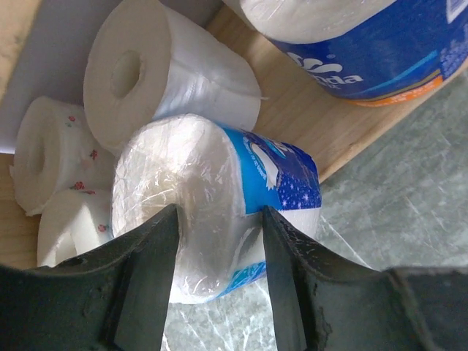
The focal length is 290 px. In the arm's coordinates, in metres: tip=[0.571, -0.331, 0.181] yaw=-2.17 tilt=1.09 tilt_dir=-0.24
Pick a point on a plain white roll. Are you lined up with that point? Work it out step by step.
Plain white roll: at (74, 226)
Where the gripper would land if lowered vertically: (235, 213)
Gap right in the picture ≈ -0.127 m
Gap up in the picture ≈ -0.011 m
Picture right, in the arm's axes = (cos(yaw), sin(yaw)) = (cos(-2.17), sin(-2.17)) = (-0.564, -0.826)
Picture up, in the arm's axes = (-sin(yaw), cos(yaw)) = (0.826, -0.564)
Move = gap right · picture right + gap up · picture up = -0.127 · (-0.564, -0.826) + (-0.011) · (0.826, -0.564) = (0.063, 0.111) m
New position = tip + move = (0.571, -0.331) + (0.063, 0.111) = (0.634, -0.220) m
Distance to move = √(0.063² + 0.111²) = 0.128 m
Lined up (within 0.02 m)? 0.128 ≥ 0.02, so no
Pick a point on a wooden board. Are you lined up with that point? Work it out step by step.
Wooden board: at (333, 129)
Where the gripper would land if lowered vertically: (235, 213)
Gap right in the picture ≈ 0.027 m
Gap up in the picture ≈ 0.061 m
Picture right, in the arm's axes = (cos(yaw), sin(yaw)) = (cos(-2.17), sin(-2.17)) = (-0.564, -0.826)
Picture up, in the arm's axes = (-sin(yaw), cos(yaw)) = (0.826, -0.564)
Move = gap right · picture right + gap up · picture up = 0.027 · (-0.564, -0.826) + 0.061 · (0.826, -0.564) = (0.035, -0.057) m
New position = tip + move = (0.571, -0.331) + (0.035, -0.057) = (0.606, -0.388) m
Distance to move = √(0.035² + (-0.057)²) = 0.067 m
Lined up (within 0.02 m)? 0.067 ≥ 0.02, so no
